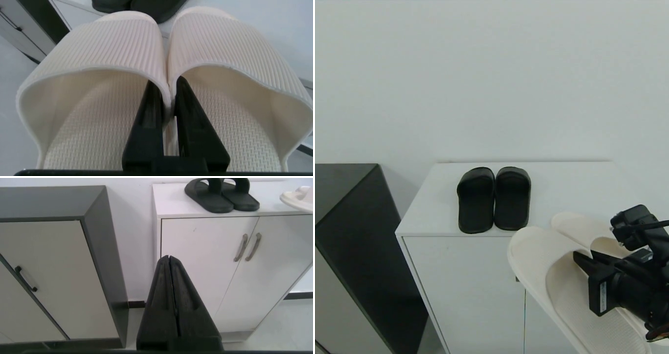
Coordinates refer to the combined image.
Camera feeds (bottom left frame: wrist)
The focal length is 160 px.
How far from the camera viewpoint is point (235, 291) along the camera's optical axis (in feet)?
1.888

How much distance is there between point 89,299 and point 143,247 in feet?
1.088

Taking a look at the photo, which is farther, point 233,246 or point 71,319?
point 71,319

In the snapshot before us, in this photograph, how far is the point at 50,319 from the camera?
59.4 centimetres

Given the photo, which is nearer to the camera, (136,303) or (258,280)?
(258,280)

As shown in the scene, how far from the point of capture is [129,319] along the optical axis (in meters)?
0.922

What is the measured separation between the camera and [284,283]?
0.572 metres

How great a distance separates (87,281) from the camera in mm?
492

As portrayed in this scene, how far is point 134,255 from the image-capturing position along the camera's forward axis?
0.759 m

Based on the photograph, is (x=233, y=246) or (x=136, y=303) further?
(x=136, y=303)

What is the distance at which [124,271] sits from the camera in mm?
818

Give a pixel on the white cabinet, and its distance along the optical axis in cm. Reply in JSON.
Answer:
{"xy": [205, 251], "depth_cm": 45.4}

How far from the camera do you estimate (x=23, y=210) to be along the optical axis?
397 mm

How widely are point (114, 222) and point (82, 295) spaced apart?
0.326 meters

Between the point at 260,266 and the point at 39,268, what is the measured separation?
67.3 cm

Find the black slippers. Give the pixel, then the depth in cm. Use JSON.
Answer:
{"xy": [222, 187], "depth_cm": 47.9}

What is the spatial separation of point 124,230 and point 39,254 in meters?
0.343

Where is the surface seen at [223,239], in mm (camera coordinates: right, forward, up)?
(185, 435, 81)

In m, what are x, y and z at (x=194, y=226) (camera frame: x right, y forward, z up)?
(0.100, 0.405, 0.107)
